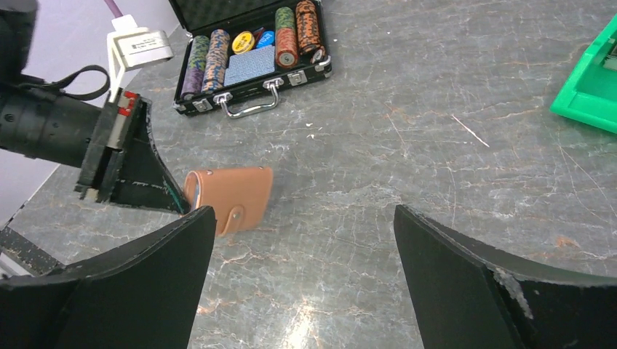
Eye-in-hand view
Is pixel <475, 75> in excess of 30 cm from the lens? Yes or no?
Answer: Yes
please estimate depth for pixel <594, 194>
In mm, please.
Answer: It's about 333 mm away.
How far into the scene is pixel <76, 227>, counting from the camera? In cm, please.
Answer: Roughly 53.5 cm from the viewpoint.
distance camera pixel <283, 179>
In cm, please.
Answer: Approximately 46.1 cm.
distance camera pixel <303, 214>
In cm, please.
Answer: Close to 42.2 cm.
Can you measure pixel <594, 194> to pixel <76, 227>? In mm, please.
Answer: ~737 mm
